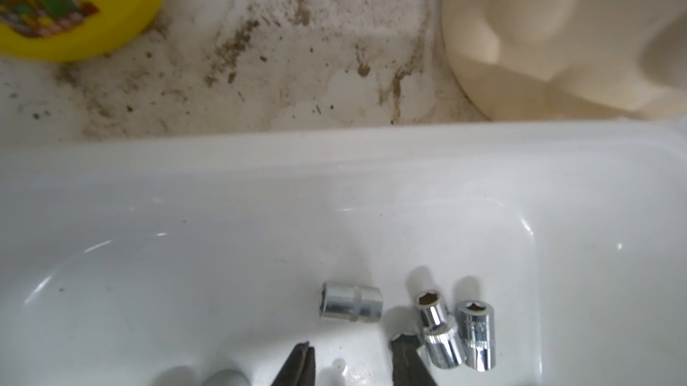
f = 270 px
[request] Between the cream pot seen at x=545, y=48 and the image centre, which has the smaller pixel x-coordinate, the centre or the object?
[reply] the centre
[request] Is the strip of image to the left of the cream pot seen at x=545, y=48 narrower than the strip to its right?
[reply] no
